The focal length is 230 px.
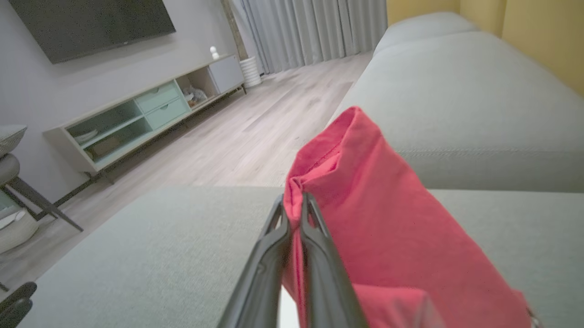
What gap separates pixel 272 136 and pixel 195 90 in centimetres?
148.3

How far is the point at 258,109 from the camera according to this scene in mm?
2200

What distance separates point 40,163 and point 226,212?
1.98 m

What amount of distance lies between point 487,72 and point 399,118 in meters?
0.30

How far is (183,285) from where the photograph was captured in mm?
264

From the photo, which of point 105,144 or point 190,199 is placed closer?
point 190,199

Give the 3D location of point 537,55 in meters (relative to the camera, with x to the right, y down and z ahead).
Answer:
(0.768, -0.398, 0.655)

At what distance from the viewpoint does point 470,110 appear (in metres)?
0.44

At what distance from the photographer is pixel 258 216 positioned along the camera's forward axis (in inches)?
13.32

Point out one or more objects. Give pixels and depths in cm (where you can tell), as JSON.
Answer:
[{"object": "TV cabinet", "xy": [146, 114], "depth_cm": 184.2}, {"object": "red cloth", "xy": [388, 236]}]

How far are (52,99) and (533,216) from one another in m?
2.44

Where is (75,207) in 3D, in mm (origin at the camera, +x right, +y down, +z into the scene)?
(-1504, 174, 1509)

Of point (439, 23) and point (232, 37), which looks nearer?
point (439, 23)

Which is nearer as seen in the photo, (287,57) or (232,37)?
(232,37)

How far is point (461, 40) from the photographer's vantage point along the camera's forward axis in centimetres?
87.9

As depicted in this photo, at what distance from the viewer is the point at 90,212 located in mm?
1386

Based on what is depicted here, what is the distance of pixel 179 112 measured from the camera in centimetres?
210.3

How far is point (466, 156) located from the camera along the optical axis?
0.39 m
